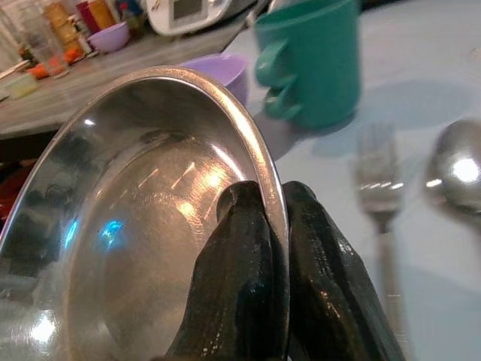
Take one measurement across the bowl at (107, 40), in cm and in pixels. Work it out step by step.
True size ≈ 12.3 cm
Edge pixels: (94, 46), (129, 31)
Size in pixels = √((129 - 94)² + (46 - 31)²) = 38 px
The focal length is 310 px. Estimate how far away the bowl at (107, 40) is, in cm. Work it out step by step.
Distance = focal length · true size / size in pixels = 310 · 12.3 / 38 = 100.3 cm
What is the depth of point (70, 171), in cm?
16.4
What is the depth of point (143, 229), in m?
0.15
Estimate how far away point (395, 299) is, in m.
0.14
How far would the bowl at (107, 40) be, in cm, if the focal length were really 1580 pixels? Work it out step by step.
Distance = focal length · true size / size in pixels = 1580 · 12.3 / 38 = 511.4 cm
